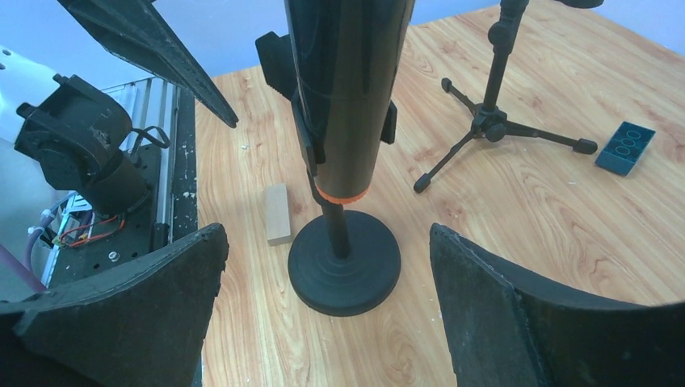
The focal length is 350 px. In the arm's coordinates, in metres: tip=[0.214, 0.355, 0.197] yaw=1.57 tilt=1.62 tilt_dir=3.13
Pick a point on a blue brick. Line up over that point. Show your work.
Blue brick: pixel (621, 152)
Going straight down, the gripper lands at: (354, 364)
Offset right in the picture: about 0.298 m
Offset up in the picture: about 0.195 m
Picture right, in the arm's axes = (cos(yaw), sin(yaw)) = (cos(1.57), sin(1.57)) = (0.001, 1.000)
Picture up, in the arm's axes = (-sin(yaw), cos(yaw)) = (-1.000, 0.001)
Move = offset right * picture right + offset up * picture up = 0.298 * (0.001, 1.000) + 0.195 * (-1.000, 0.001) = (-0.195, 0.298) m
Goal = tip + move = (0.214, 0.355) + (-0.195, 0.298) = (0.019, 0.653) m
Length of the move = sqrt((-0.195)^2 + 0.298^2) = 0.356 m
Lined up before the move (within 0.02 m)? 0.356 >= 0.02, so no
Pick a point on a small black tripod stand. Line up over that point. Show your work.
Small black tripod stand: pixel (491, 125)
Going straight down, the gripper lands at: (354, 364)
Offset right in the picture: about 0.169 m
Offset up in the picture: about 0.239 m
Picture right, in the arm's axes = (cos(yaw), sin(yaw)) = (cos(1.57), sin(1.57)) = (0.001, 1.000)
Picture up, in the arm's axes = (-sin(yaw), cos(yaw)) = (-1.000, 0.001)
Move = offset right * picture right + offset up * picture up = 0.169 * (0.001, 1.000) + 0.239 * (-1.000, 0.001) = (-0.239, 0.169) m
Goal = tip + move = (0.214, 0.355) + (-0.239, 0.169) = (-0.025, 0.524) m
Length of the move = sqrt((-0.239)^2 + 0.169^2) = 0.293 m
Lined up before the move (within 0.02 m)? 0.293 >= 0.02, so no
